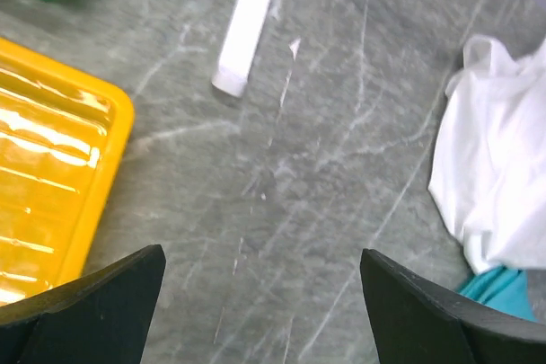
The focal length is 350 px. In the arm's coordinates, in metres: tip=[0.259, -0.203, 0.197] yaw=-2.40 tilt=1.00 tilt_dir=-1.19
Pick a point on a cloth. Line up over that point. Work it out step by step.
Cloth: pixel (497, 180)
Going straight down, the gripper lands at: (169, 237)
Gap right in the picture: about 0.402 m
Gap up in the picture: about 0.074 m
Picture right, in the arm's axes = (cos(yaw), sin(yaw)) = (cos(-2.40), sin(-2.40)) = (-0.737, -0.675)
Picture up, in the arm's axes = (-sin(yaw), cos(yaw)) = (0.675, -0.737)
Move = gap right * picture right + gap up * picture up = 0.402 * (-0.737, -0.675) + 0.074 * (0.675, -0.737) = (-0.246, -0.326) m
Target = tip + move = (0.259, -0.203) + (-0.246, -0.326) = (0.013, -0.529) m
Distance to move = sqrt((-0.246)^2 + (-0.326)^2) = 0.408 m
Already lined up (within 0.02 m)? 0.408 >= 0.02, so no
